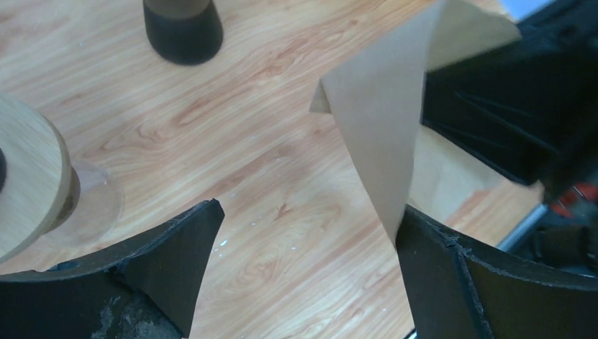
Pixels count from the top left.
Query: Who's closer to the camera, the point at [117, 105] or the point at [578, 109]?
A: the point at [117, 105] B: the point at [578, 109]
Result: B: the point at [578, 109]
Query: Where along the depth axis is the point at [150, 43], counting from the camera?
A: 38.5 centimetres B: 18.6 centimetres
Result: A: 38.5 centimetres
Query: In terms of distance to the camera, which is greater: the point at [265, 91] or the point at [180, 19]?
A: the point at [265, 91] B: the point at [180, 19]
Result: A: the point at [265, 91]
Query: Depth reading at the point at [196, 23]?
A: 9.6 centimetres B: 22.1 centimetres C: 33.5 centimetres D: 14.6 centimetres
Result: C: 33.5 centimetres
